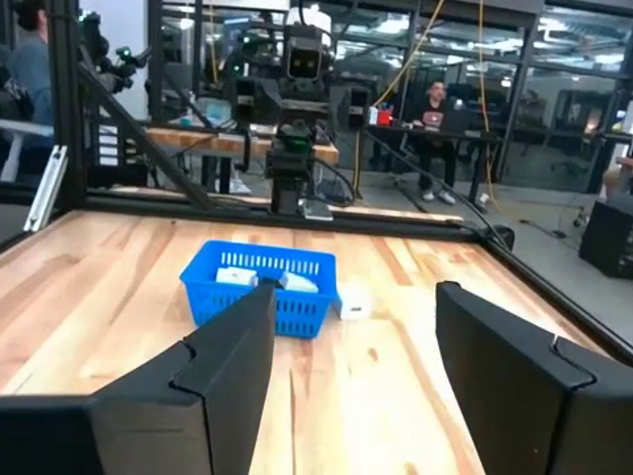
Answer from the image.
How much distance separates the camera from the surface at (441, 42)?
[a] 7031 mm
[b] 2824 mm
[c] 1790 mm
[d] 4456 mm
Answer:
d
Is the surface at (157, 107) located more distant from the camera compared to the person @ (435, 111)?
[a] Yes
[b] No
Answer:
b
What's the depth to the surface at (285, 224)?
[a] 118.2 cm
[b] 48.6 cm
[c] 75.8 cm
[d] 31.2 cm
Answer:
c
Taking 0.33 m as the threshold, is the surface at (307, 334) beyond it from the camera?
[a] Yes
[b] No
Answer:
a
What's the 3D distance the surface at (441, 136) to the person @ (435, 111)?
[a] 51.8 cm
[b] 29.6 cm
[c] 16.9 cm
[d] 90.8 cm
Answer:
b
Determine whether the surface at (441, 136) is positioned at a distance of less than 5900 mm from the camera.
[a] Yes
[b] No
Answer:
a
